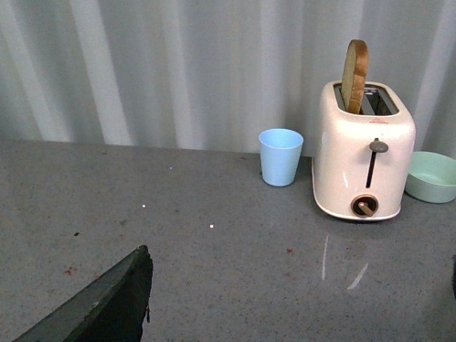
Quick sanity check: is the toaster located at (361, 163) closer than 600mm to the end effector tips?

yep

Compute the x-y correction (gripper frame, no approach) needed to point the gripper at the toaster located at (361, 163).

right 122mm, down 162mm

